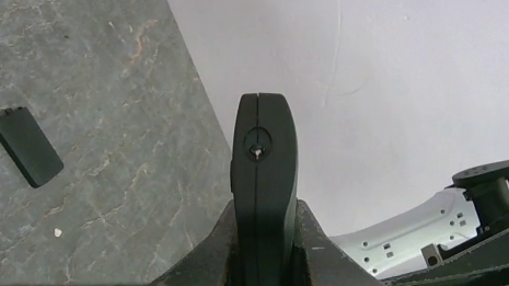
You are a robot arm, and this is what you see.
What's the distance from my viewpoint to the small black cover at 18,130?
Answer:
I'd estimate 31.6 cm.
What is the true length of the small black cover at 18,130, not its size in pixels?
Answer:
Roughly 5.7 cm at its longest.
